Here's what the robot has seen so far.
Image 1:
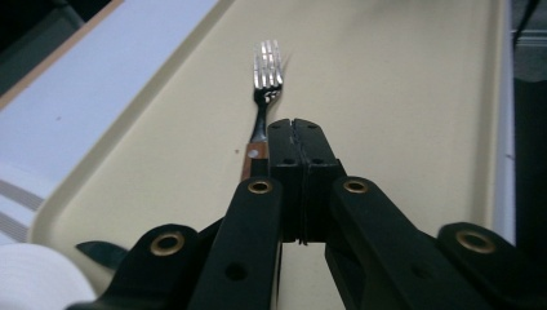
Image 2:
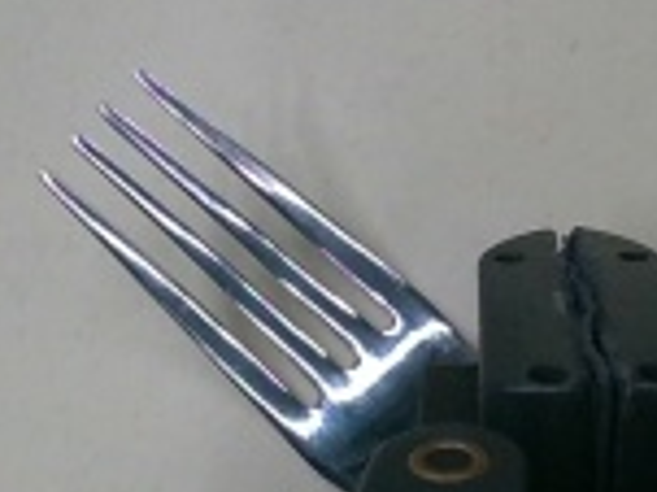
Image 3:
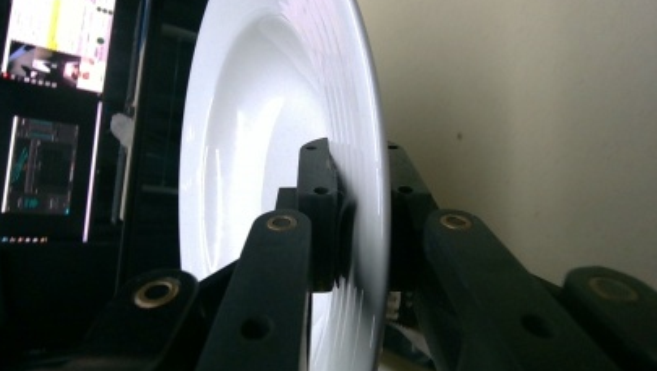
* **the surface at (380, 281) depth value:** 7.7cm
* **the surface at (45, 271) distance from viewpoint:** 130.4cm
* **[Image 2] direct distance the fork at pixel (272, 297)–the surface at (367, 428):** 3.0cm
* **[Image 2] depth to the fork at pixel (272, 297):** 12.5cm
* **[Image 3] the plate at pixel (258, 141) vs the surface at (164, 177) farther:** The surface at (164, 177)
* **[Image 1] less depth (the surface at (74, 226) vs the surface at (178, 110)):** The surface at (74, 226)
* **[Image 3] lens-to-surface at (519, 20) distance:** 14.3cm
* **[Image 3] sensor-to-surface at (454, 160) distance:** 16.3cm
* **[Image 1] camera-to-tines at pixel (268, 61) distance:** 24.5cm
